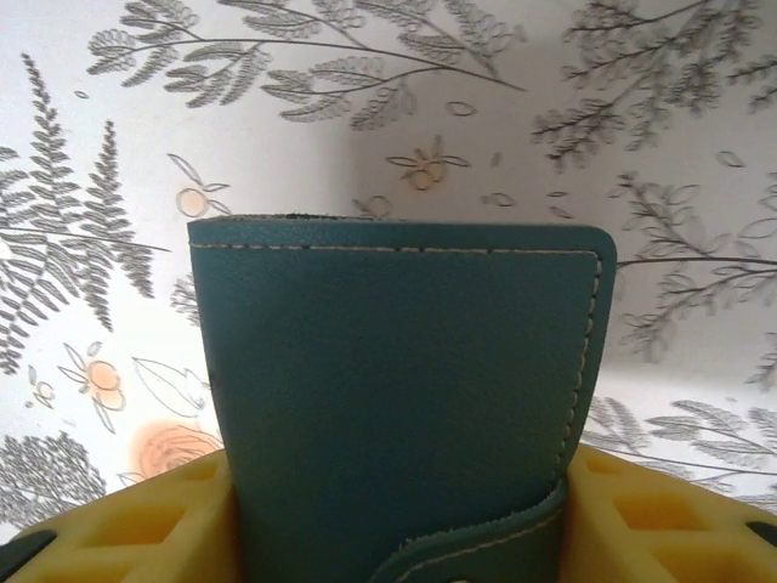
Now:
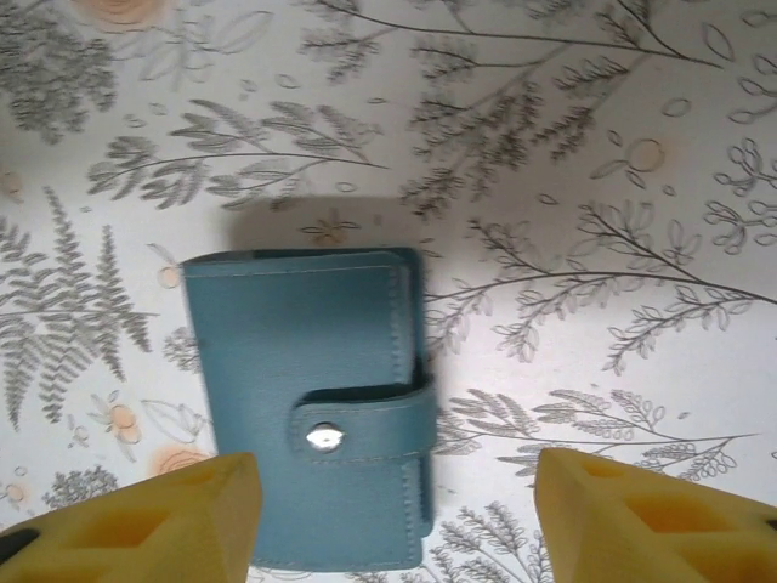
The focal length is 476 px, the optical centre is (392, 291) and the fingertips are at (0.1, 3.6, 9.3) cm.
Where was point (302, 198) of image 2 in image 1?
[397, 117]
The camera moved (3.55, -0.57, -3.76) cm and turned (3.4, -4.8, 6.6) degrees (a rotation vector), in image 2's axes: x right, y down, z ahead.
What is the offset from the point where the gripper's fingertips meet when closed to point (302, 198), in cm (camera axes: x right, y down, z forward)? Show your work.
Same point in image 1: (397, 117)
Lens distortion: small
Corrected for the turn = (397, 117) rotated by (-3.4, 4.8, -6.6) degrees = (418, 146)
Shift in x = 418 - 302 = 116 px
Pixels from centre = 418 - 392 = 26 px
Depth = (focal length * move right - pixels from centre * move ahead) / shift = (476 * 3.55 - 26 * (-3.76)) / 116 = (1689.8 - (-97.76)) / 116 = 1787.56 / 116 = 15.4 cm
Right of the camera = (x - centre x) * depth / focal length = (302 - 392) * 15.4 / 476 = -2.9 cm
Down from the camera = (y - centre y) * depth / focal length = (198 - 291) * 15.4 / 476 = -3.0 cm
Offset = (right, down, depth) - fingertips = (-2.9, -3.0, 15.4) - (0.1, 3.6, 9.3) = (-3.0, -6.6, 6.1) cm
Is that point where the fingertips would close? no
